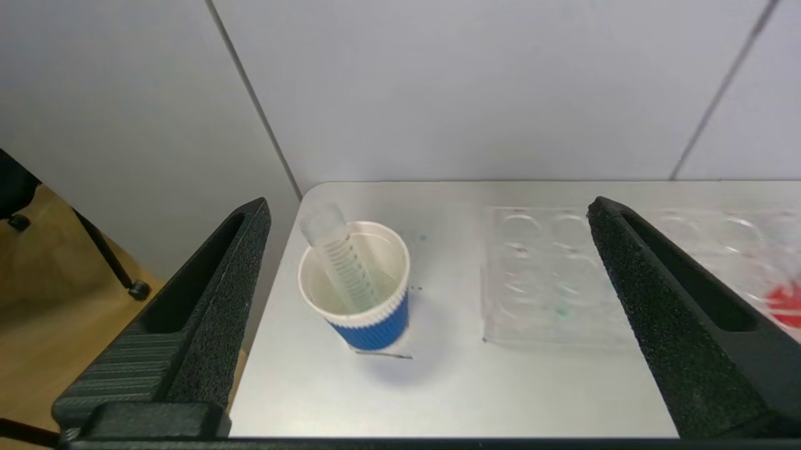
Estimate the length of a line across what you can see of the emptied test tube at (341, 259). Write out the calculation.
True size: about 2.9 cm
Edges: (324, 269), (358, 251)
Size in the image = sqrt((358 - 324)^2 + (269 - 251)^2) = 38 px
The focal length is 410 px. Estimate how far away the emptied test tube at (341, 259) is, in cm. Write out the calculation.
Distance from the camera = focal length * true size / size in the image = 410 * 2.9 / 38 = 31.3 cm
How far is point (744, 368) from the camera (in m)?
0.064
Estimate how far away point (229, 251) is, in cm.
9.5
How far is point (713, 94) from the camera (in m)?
0.326
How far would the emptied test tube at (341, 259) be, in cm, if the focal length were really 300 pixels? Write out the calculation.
Distance from the camera = focal length * true size / size in the image = 300 * 2.9 / 38 = 22.9 cm
